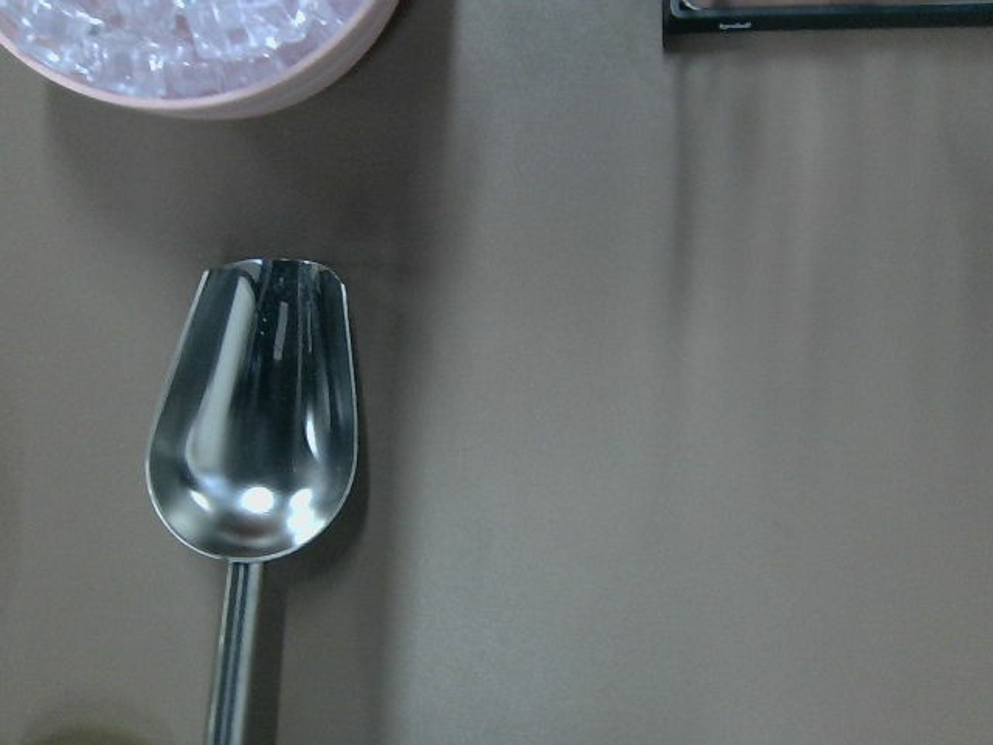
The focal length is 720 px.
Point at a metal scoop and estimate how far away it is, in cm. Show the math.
Pixel: (253, 449)
Edges: (146, 469), (327, 523)
Size in pixels = √((327 - 146)² + (523 - 469)²) = 189 px
Real size ≈ 8.7 cm
Depth = focal length × real size / size in pixels = 720 × 8.7 / 189 = 33.1 cm
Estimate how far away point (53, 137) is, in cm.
37.0
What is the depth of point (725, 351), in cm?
36.4
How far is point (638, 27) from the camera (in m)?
0.363
